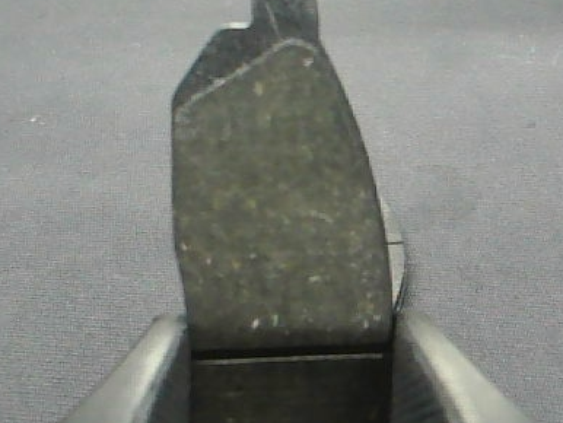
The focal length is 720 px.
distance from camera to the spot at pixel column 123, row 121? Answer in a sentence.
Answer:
Seen from the camera, the spot at pixel column 123, row 121 lies at a depth of 55.5 centimetres.
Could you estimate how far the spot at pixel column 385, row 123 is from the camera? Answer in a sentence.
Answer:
The spot at pixel column 385, row 123 lies at roughly 52.7 centimetres from the camera.
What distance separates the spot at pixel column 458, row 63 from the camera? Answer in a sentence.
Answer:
Looking through the camera, the spot at pixel column 458, row 63 is about 57.6 centimetres away.
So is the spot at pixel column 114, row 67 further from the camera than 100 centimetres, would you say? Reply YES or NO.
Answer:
NO
